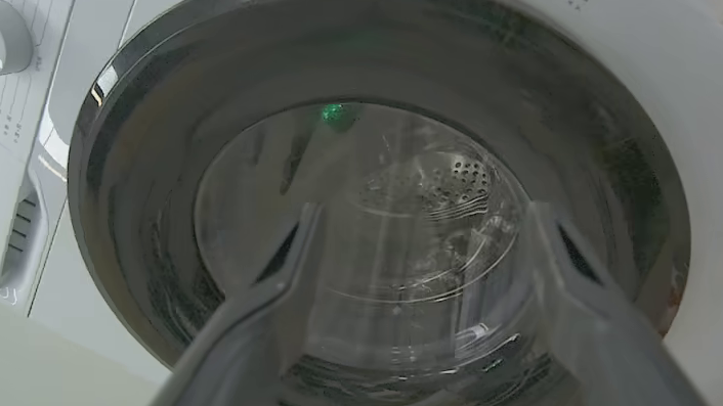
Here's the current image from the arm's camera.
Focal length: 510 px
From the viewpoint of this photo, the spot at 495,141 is 13.5 inches away.
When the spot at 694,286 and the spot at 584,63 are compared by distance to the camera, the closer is the spot at 584,63.
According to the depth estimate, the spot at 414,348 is 20.9 inches from the camera.
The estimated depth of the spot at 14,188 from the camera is 20.5 inches.
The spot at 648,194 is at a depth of 12.6 inches.
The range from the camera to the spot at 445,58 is 12.0 inches.
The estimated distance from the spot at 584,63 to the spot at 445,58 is 3.2 inches.
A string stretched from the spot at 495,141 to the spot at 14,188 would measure 18.1 inches.
